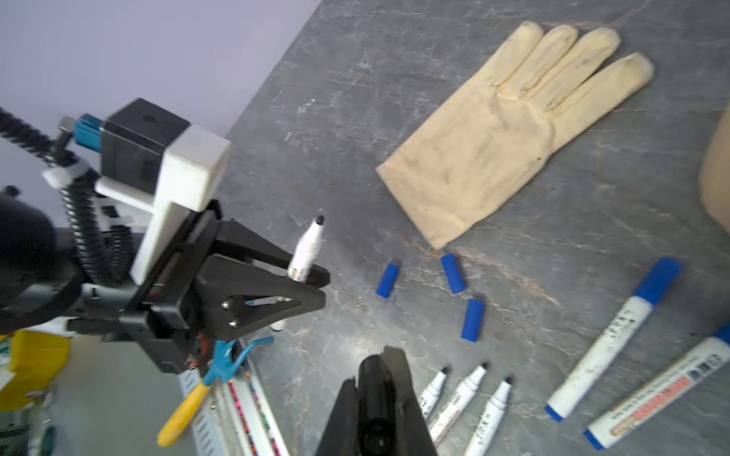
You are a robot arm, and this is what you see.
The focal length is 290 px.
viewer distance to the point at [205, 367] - 421 mm
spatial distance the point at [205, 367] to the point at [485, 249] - 406 mm
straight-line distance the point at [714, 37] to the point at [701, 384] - 258 mm
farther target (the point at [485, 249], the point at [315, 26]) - the point at [315, 26]
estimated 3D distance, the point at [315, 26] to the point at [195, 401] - 601 mm
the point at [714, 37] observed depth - 232 mm
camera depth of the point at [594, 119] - 253 mm
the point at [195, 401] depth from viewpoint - 400 mm
